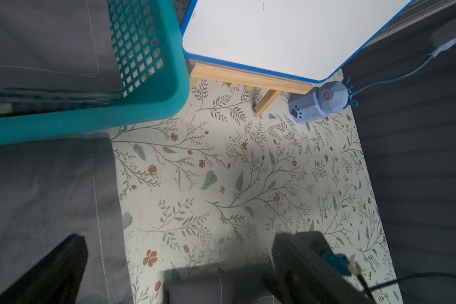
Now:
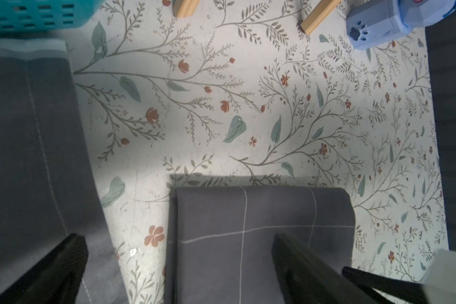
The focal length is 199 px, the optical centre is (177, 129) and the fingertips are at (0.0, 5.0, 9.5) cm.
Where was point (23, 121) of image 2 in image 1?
[86, 174]
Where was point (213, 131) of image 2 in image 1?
[194, 181]
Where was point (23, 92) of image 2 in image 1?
[88, 158]
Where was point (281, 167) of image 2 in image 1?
[244, 209]
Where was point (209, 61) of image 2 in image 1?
[191, 133]
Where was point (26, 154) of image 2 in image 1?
[86, 192]
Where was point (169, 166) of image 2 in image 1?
[162, 206]
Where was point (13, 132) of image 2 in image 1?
[80, 180]
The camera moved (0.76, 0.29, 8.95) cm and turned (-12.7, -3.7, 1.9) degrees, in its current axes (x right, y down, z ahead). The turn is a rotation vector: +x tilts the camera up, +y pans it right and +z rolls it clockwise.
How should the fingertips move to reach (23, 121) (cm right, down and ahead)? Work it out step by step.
Same point in image 1: (86, 174)
Lens distortion: small
Without the rotation = (86, 174) rotated by (12.7, 3.7, -1.9) degrees = (104, 131)
Shift in x = 104 - 23 = 81 px
Pixels from centre = 104 - 177 = -73 px
Depth = (focal length × move right - pixels from centre × move ahead) / shift = (199 × 0.76 - (-73) × 8.95) / 81 = (151.24 - (-653.35)) / 81 = 804.59 / 81 = 9.9 cm
Right of the camera = (x - centre x) × depth / focal length = (23 - 177) × 9.9 / 199 = -7.7 cm
Down from the camera = (y - centre y) × depth / focal length = (121 - 129) × 9.9 / 199 = -0.4 cm
From the fingertips = (right, down, depth) - fingertips = (-7.7, -0.4, 9.9) - (0.0, 5.0, 9.5) = (-7.7, -5.4, 0.4) cm
Between the fingers? no
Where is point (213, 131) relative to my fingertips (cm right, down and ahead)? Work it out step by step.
Same point in image 1: (194, 181)
Lens distortion: small
Without the rotation = (194, 181) rotated by (12.7, 3.7, -1.9) degrees = (207, 135)
Shift in x = 207 - 213 = -6 px, too small to triangulate
Depth by eye ≈ 19.0 cm
Right of the camera = (x - centre x) × depth / focal length = (213 - 177) × 19.0 / 199 = 3.4 cm
Down from the camera = (y - centre y) × depth / focal length = (131 - 129) × 19.0 / 199 = 0.2 cm
From the fingertips = (right, down, depth) - fingertips = (3.4, 0.2, 19.0) - (0.0, 5.0, 9.5) = (3.4, -4.8, 9.5) cm
Between the fingers? no
